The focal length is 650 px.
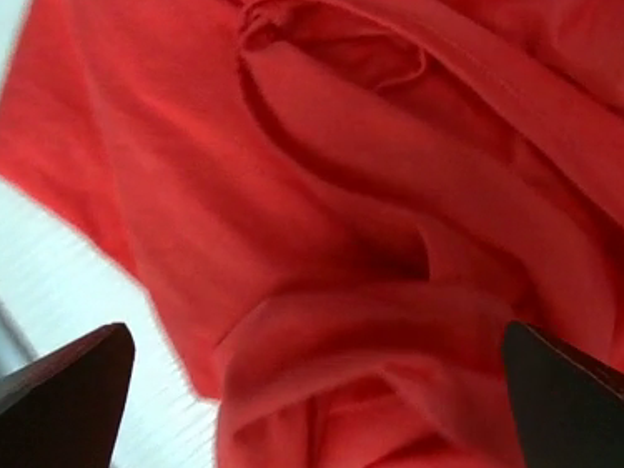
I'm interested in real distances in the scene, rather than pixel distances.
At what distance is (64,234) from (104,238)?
21 millimetres

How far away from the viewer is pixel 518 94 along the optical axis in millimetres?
202

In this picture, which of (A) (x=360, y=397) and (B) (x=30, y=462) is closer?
(B) (x=30, y=462)

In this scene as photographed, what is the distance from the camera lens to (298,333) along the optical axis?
19.0 cm

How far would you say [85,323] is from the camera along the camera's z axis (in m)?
0.276

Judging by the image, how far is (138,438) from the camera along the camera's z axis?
274 mm

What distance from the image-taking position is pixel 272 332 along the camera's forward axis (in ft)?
0.633

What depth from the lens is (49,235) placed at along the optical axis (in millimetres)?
278

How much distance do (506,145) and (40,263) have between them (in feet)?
0.643

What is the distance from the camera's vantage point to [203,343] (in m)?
0.229

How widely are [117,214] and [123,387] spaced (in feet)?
0.429

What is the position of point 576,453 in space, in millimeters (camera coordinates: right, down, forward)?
(45, 37, 107)

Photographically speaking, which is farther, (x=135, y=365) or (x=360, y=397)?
(x=135, y=365)

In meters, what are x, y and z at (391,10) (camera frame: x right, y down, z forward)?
(0.024, -0.067, 0.199)

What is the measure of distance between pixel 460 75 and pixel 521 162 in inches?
1.34

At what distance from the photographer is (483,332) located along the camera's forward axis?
0.173 meters

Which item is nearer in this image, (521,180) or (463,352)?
(463,352)

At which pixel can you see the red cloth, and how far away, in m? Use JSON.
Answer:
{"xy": [453, 192], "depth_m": 0.189}
